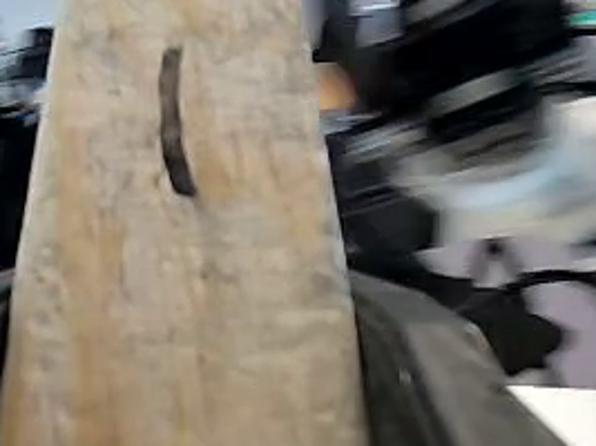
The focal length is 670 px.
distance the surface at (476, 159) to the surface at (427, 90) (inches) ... 1.4
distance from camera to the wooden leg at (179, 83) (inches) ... 3.4
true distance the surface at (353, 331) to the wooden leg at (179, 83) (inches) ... 1.5
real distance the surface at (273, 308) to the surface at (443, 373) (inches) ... 0.7
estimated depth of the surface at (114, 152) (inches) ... 3.2
